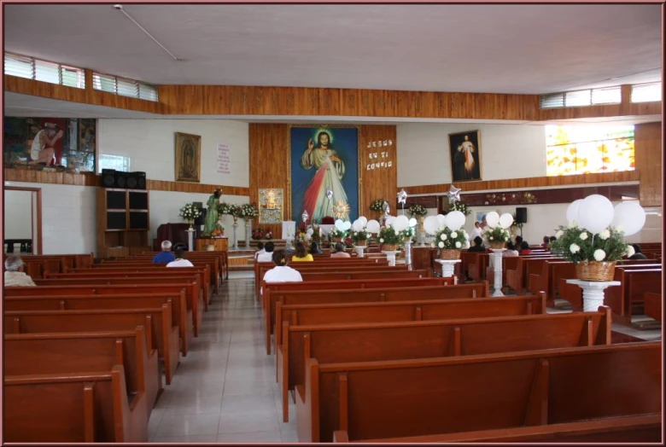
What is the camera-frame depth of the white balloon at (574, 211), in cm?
480.5
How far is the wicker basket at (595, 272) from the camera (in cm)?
439.8
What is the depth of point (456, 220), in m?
7.33
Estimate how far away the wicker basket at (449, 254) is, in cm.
735.9
